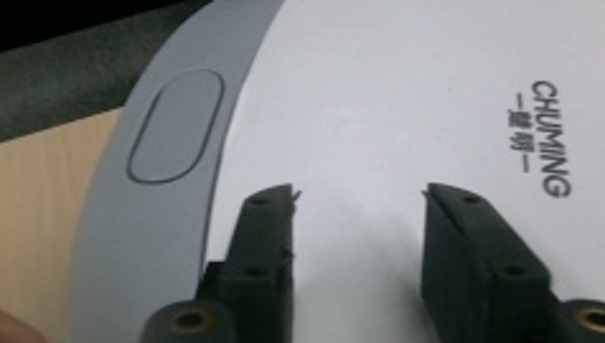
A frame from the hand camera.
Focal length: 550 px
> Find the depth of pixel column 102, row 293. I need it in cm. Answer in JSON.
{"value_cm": 12.4}
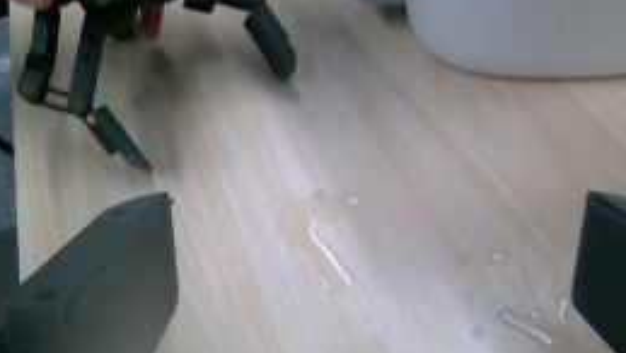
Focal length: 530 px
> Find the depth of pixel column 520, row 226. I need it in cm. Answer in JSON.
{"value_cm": 22.9}
